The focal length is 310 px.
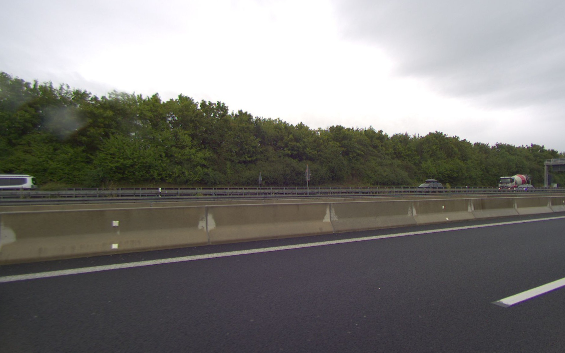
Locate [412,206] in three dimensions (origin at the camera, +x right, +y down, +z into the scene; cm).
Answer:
(442, 97, 1062)

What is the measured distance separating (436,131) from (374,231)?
253ft

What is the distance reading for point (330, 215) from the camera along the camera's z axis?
28.9 feet

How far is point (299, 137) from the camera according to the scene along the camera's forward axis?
181 ft

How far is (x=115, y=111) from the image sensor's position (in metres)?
41.7

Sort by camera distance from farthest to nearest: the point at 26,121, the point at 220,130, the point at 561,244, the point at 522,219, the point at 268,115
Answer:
the point at 268,115
the point at 220,130
the point at 26,121
the point at 522,219
the point at 561,244

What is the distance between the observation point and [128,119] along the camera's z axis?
4383 cm

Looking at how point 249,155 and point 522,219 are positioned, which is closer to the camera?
point 522,219

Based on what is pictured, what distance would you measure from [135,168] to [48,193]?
21.6 metres

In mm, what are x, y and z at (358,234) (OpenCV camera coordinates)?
(1936, 1437, 7998)

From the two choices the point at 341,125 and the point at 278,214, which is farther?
the point at 341,125

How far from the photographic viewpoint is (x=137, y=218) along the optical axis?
635 centimetres

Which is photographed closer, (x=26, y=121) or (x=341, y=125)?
(x=26, y=121)

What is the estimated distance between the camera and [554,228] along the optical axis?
31.9ft

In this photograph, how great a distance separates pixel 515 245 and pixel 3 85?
5033cm

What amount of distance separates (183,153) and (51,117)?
1618 centimetres

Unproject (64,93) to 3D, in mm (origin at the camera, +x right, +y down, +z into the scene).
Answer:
(-28817, -10536, 42045)

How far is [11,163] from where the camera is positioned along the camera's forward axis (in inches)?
1364

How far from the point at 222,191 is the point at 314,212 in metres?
18.5

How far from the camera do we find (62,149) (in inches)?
1491

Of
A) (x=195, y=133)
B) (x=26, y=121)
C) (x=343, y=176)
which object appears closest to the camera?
(x=26, y=121)

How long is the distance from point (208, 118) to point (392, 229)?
4310 centimetres

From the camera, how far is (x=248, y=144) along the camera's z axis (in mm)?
49005
